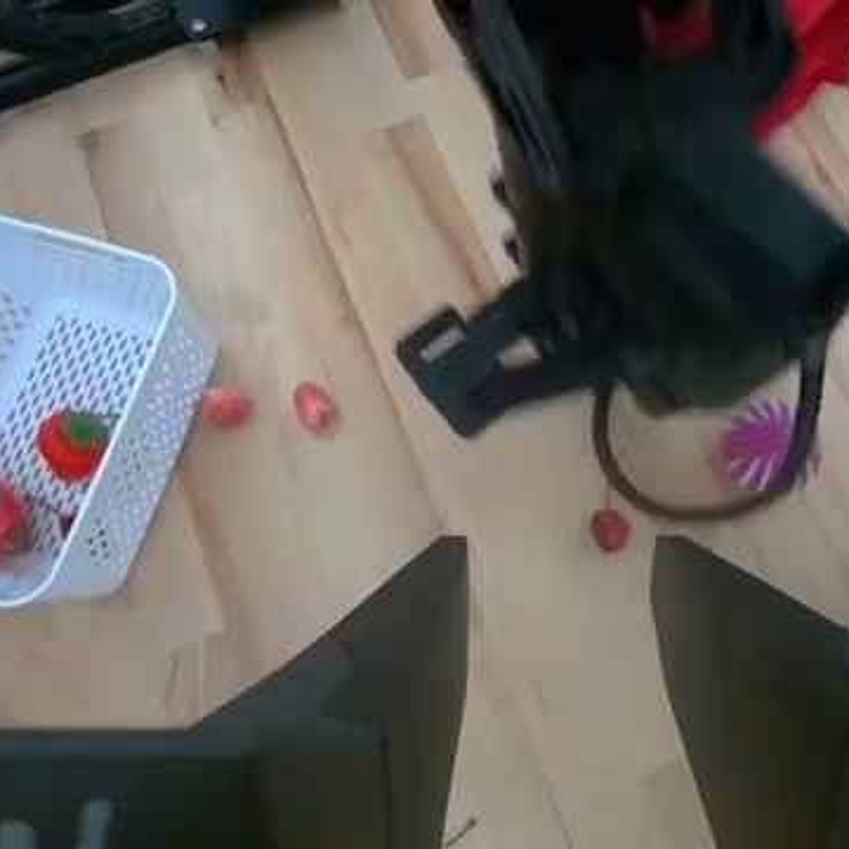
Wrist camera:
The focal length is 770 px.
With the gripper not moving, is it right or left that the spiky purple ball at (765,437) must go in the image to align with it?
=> Left
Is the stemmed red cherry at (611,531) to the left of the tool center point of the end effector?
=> No
